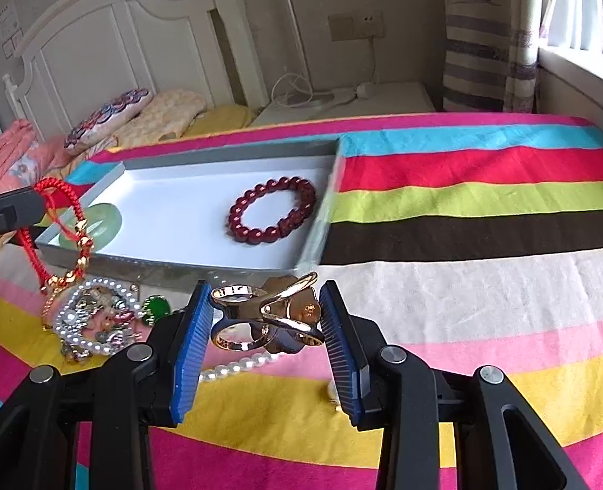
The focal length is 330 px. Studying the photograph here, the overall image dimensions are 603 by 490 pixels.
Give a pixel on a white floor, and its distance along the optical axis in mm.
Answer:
[177,225], 295 mm

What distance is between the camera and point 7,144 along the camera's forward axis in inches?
33.38

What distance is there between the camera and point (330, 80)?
1015 millimetres

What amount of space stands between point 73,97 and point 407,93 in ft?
4.760

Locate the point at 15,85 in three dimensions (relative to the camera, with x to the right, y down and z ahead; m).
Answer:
(-1.662, -0.898, 1.233)

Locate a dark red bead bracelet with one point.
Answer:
(272, 209)

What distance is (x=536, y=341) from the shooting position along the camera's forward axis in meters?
0.146

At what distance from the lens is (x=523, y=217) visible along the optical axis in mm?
218

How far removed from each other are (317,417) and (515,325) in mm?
119

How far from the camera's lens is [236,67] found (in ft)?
3.340

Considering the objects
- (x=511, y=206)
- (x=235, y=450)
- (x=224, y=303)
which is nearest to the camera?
(x=224, y=303)

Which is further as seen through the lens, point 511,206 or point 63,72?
point 63,72

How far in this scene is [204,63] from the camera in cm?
101.4

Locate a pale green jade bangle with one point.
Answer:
(99,222)

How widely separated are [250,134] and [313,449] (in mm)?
397

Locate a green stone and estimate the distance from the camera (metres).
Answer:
(155, 305), 0.215 metres

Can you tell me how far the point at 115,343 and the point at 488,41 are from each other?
2.705 feet

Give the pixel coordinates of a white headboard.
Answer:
(133, 36)

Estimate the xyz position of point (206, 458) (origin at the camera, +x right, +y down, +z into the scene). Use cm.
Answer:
(-4.3, 10.8, 13.7)

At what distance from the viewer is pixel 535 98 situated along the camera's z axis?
44.2cm

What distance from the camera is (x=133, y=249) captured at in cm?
28.0

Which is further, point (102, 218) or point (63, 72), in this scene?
point (63, 72)
